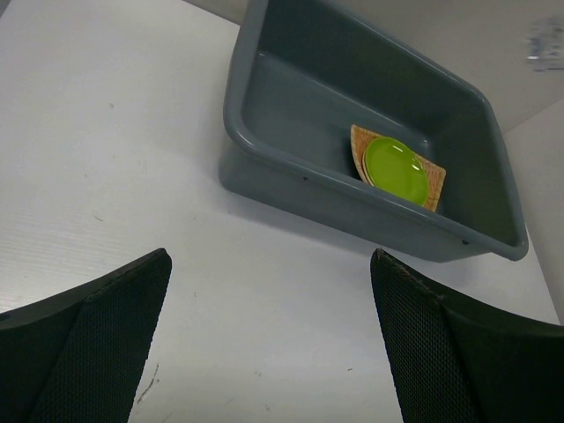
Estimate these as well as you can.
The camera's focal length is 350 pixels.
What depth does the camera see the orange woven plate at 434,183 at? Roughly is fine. 66 cm
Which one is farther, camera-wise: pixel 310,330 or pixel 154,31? pixel 154,31
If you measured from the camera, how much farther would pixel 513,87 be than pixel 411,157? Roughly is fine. 16 cm
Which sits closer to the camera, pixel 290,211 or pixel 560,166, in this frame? pixel 290,211
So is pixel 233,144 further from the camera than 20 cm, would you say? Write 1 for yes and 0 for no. 1
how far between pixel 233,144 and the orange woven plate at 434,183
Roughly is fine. 44 cm
